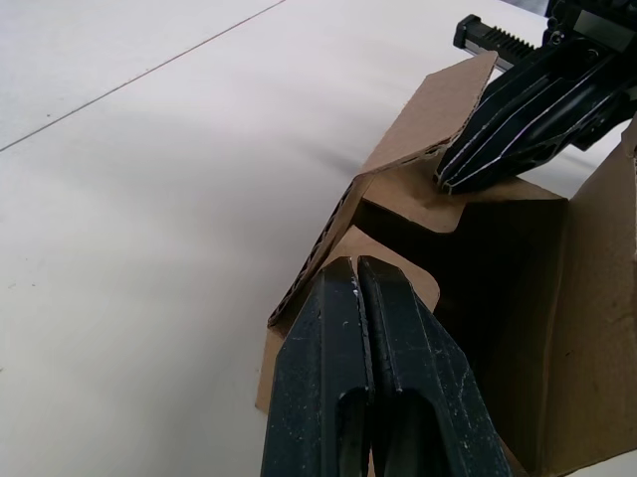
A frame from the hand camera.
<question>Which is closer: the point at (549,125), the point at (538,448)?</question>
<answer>The point at (538,448), by the look of it.</answer>
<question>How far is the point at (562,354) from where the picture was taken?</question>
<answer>It's roughly 9.5 centimetres from the lens.</answer>
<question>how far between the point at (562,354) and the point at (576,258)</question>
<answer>Best guess: 3.0 centimetres.</answer>
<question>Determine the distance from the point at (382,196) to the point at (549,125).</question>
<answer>About 5.5 centimetres.</answer>
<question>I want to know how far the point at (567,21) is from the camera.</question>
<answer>Somewhere near 13.1 centimetres.</answer>
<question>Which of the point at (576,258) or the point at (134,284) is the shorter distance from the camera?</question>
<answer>The point at (576,258).</answer>
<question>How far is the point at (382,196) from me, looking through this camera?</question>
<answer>Approximately 11.8 centimetres.</answer>
